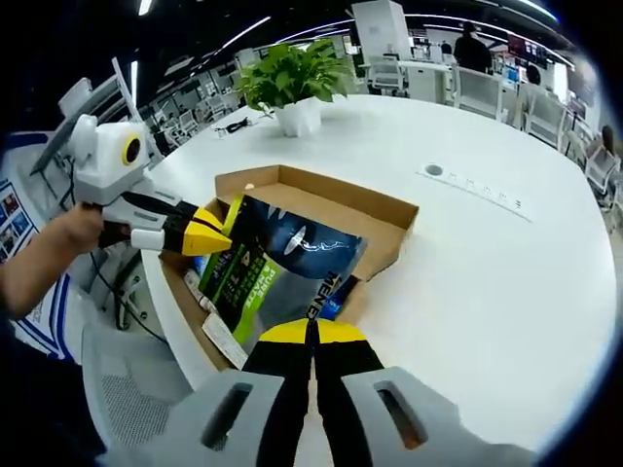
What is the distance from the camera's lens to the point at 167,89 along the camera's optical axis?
159.64 inches

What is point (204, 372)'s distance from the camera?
222 mm

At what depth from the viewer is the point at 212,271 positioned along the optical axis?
183 mm

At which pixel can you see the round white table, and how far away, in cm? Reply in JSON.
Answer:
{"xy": [487, 253], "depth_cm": 23.3}

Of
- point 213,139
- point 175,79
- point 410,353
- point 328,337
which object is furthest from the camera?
point 175,79

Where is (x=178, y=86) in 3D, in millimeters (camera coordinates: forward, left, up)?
(4218, 4227, 4550)

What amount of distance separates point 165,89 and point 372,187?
735.9 centimetres

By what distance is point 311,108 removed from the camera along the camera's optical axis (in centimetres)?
58.6

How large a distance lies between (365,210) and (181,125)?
5750 mm

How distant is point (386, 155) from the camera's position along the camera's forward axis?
0.455m

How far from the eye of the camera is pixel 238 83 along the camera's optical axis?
0.504 meters

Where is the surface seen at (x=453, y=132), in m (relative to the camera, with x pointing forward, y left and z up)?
(0.474, -0.435, 0.302)

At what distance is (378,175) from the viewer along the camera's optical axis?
41.1cm

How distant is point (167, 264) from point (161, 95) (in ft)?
23.683

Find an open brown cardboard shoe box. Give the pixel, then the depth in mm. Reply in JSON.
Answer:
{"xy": [384, 209], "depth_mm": 303}

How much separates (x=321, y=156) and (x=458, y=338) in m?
0.497

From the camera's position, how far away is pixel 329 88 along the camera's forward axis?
0.528 meters

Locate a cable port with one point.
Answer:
(434,170)

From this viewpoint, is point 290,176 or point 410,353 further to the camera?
point 290,176

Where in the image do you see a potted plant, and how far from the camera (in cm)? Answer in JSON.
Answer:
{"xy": [297, 88], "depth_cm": 50.0}

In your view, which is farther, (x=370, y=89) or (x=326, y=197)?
(x=370, y=89)
